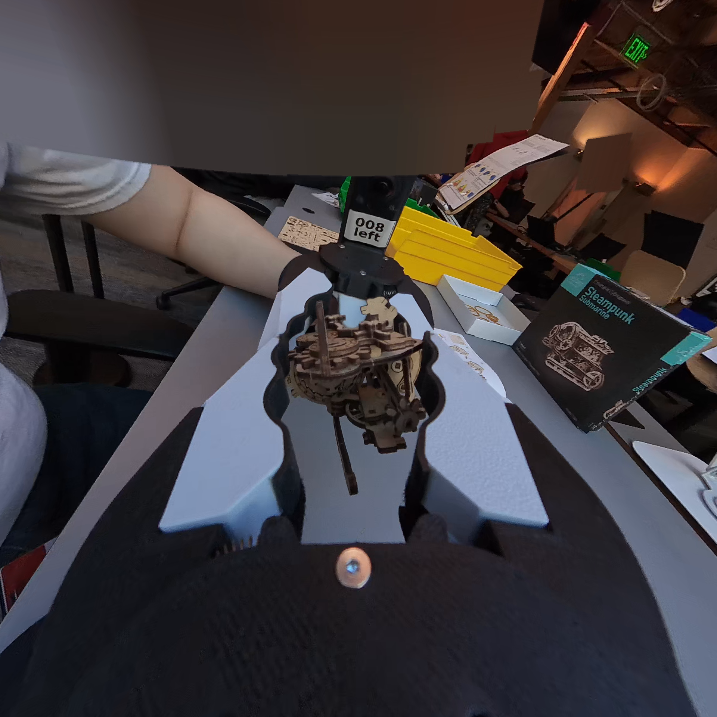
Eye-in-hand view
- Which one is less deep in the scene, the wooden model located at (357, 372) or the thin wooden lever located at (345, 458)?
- The wooden model
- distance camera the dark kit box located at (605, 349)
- 40.8 cm
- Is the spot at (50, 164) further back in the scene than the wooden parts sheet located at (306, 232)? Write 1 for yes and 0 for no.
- 0
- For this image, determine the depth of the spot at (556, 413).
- 43.6 cm
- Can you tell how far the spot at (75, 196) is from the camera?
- 26.6 cm
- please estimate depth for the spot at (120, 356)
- 102.8 cm
